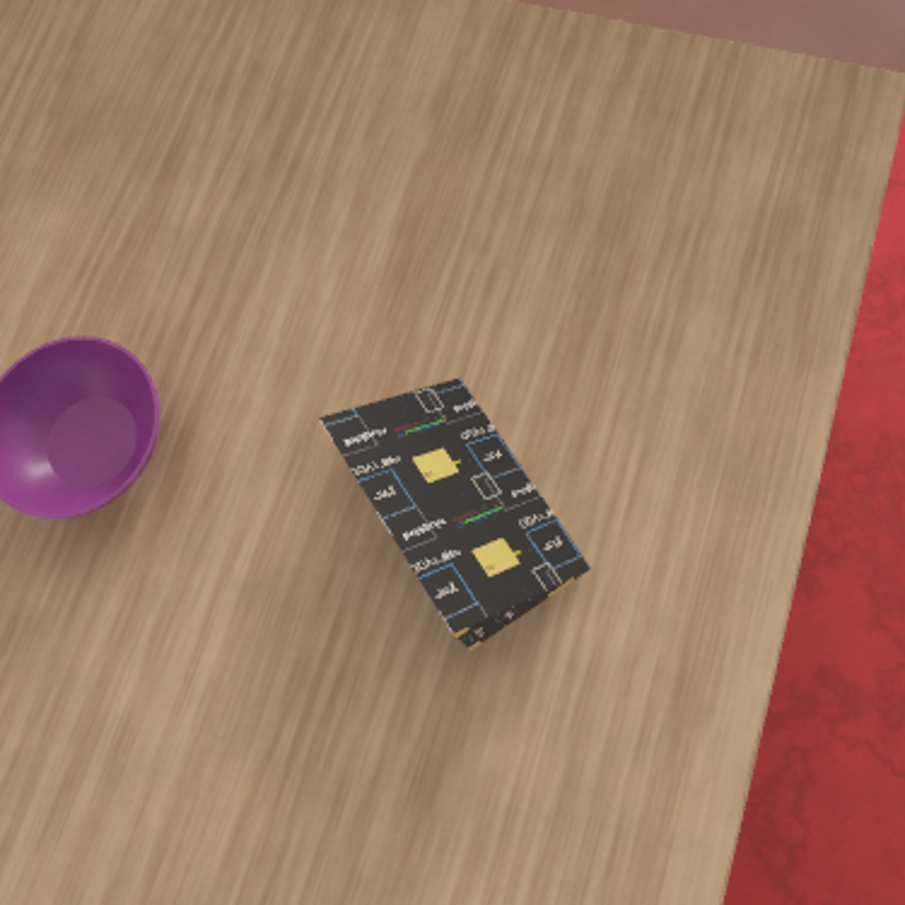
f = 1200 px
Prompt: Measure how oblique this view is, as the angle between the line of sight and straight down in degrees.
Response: 18

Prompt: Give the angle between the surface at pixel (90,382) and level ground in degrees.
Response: 42

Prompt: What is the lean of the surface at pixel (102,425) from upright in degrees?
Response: 90

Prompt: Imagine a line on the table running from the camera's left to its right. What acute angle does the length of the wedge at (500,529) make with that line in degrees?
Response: 58

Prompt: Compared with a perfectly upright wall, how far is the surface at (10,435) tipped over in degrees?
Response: 38

